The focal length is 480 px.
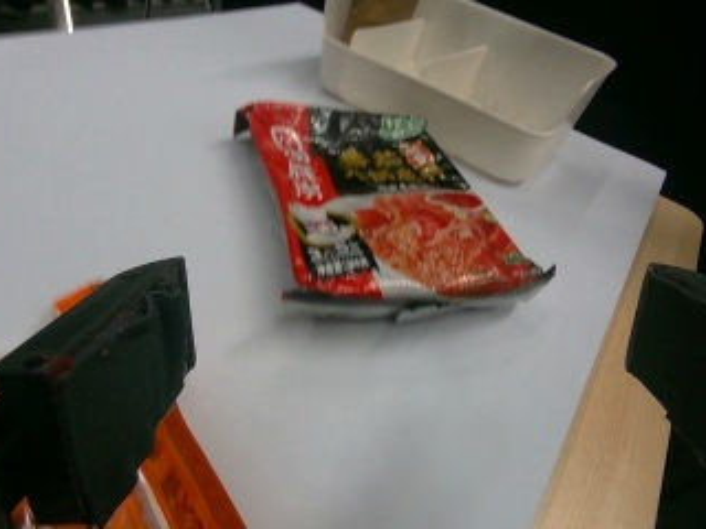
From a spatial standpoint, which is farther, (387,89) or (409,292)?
(387,89)

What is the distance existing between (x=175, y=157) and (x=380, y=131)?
0.150m

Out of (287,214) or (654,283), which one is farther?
(287,214)

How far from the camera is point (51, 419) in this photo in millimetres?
57

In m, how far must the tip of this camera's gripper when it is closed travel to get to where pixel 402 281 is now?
0.112

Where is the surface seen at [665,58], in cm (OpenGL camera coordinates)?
(44.1, 29.2, -65.9)

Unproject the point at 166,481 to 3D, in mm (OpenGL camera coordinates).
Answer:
(-61, -71, -157)

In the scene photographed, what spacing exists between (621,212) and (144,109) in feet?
1.288

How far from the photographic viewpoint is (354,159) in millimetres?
341

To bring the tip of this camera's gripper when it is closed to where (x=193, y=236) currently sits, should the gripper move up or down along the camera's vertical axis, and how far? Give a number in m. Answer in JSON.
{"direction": "up", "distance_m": 0.023}

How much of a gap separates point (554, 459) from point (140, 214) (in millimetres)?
248

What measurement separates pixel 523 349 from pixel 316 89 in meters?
0.316

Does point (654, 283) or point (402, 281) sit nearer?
point (654, 283)

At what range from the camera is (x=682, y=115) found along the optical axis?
0.672m

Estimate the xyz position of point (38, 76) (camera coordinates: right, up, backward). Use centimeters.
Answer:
(-23.5, 14.1, -36.2)

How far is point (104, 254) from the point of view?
0.805ft

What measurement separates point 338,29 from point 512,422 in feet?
1.204

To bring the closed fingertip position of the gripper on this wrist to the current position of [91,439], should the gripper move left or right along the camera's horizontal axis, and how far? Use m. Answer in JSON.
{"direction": "left", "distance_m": 0.046}

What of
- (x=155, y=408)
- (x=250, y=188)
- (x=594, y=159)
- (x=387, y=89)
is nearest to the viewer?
(x=155, y=408)

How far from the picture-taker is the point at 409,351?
0.240 meters

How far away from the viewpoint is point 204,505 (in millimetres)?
148

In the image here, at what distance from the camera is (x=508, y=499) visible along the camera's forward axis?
0.631 ft

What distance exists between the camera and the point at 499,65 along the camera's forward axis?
1.523 feet

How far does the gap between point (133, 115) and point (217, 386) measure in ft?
0.783

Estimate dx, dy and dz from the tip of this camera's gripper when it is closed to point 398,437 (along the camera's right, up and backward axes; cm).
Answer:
(0.6, -6.6, -9.0)

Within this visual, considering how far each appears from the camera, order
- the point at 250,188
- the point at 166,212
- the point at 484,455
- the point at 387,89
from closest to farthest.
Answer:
the point at 484,455 → the point at 166,212 → the point at 250,188 → the point at 387,89

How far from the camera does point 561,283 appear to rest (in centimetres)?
31.0
